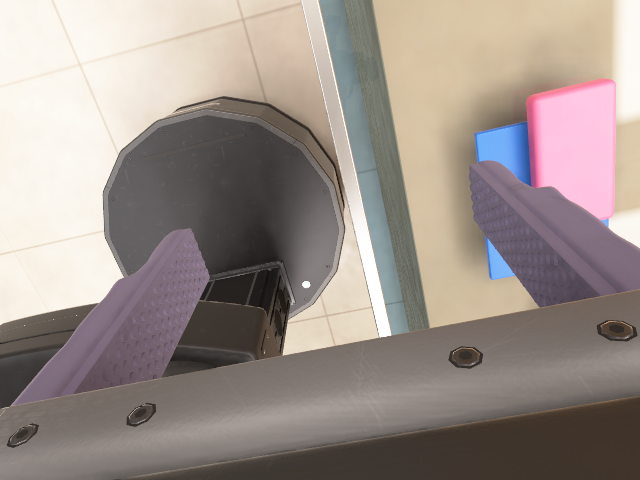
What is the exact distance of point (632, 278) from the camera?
8.9 centimetres

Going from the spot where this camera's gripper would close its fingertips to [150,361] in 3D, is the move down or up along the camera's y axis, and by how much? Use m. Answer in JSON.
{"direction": "down", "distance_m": 0.042}

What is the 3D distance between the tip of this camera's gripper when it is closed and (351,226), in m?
1.197

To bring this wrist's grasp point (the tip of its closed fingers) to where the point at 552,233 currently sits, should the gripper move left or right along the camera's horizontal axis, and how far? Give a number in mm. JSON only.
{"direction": "right", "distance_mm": 53}

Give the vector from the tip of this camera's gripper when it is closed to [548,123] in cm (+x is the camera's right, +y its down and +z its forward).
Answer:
(19.4, -9.5, 21.7)

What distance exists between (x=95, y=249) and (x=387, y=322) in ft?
3.945

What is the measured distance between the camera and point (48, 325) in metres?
0.471

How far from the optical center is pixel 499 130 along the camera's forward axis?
0.428 meters

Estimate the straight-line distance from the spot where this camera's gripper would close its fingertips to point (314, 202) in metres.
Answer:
0.903

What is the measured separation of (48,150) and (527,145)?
1309mm

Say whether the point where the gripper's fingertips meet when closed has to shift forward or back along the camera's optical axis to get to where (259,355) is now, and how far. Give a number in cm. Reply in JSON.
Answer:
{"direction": "forward", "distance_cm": 25.6}

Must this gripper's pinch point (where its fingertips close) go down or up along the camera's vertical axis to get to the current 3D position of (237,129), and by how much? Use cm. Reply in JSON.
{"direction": "up", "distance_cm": 23.7}

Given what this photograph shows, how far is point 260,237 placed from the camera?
3.693 ft

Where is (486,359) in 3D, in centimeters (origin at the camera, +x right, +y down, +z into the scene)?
(2.3, 1.7, 6.5)

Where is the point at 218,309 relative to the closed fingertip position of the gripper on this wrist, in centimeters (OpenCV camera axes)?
(-11.0, 7.9, 29.6)

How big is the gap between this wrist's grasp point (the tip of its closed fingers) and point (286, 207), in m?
0.913

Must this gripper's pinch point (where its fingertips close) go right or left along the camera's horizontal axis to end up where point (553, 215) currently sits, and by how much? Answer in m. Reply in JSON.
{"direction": "right", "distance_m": 0.056}

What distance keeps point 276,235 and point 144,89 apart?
0.542m

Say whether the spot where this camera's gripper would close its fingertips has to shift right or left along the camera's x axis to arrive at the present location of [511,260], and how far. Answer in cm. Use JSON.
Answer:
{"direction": "right", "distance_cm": 5.5}

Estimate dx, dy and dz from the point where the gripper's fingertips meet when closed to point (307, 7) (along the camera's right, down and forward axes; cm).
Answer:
(-1.5, -18.7, 19.8)
